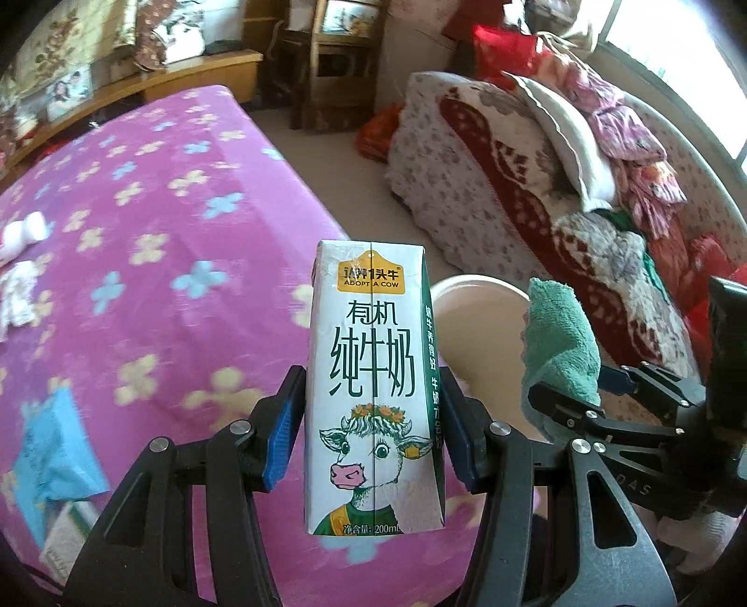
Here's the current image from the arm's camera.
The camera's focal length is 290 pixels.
Operator: Camera-wise, the white milk carton or the green fluffy cloth at 561,353, which is closer?
Robot: The white milk carton
Operator: Can you tell whether the white milk carton is broader than 6.9 cm?
Robot: No
